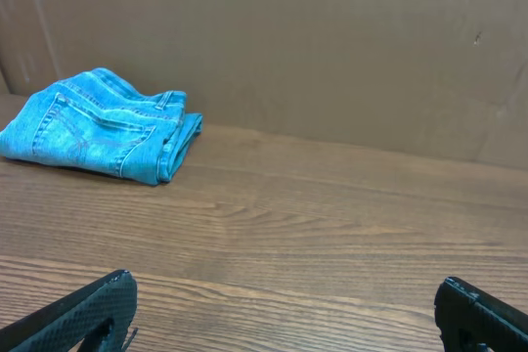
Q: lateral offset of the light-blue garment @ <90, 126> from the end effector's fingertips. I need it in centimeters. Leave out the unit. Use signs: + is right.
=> -27.5
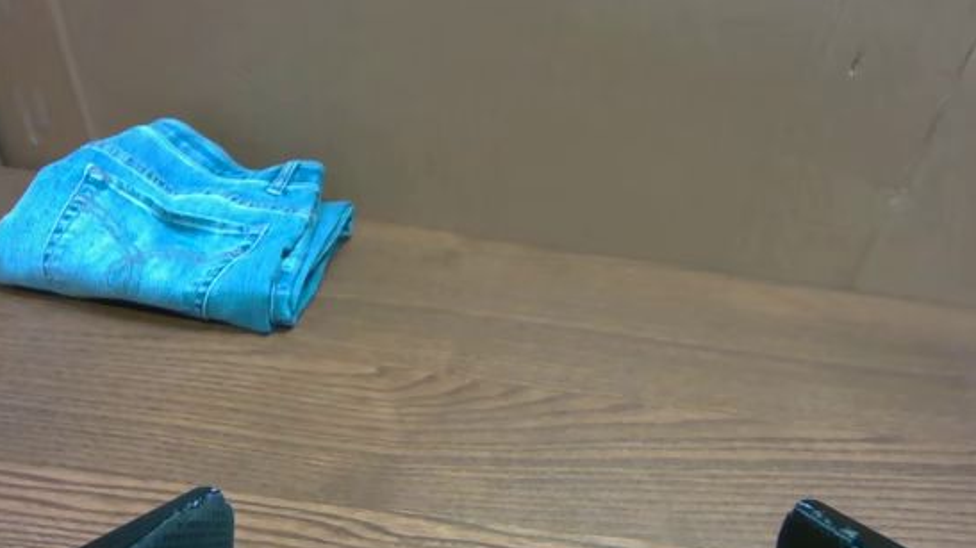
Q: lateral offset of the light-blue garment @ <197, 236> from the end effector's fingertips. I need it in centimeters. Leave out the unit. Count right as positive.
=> -24.2
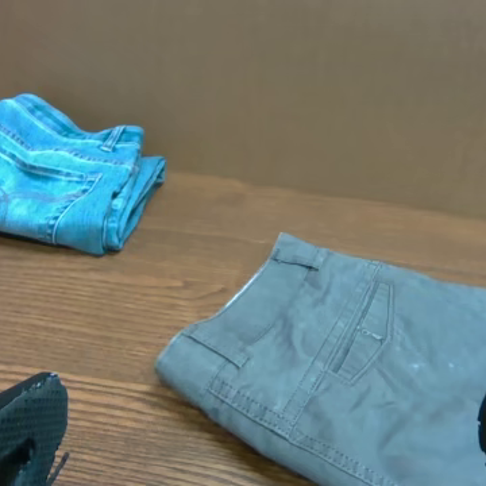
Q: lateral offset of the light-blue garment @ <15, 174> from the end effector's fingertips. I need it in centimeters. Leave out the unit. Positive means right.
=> -26.6
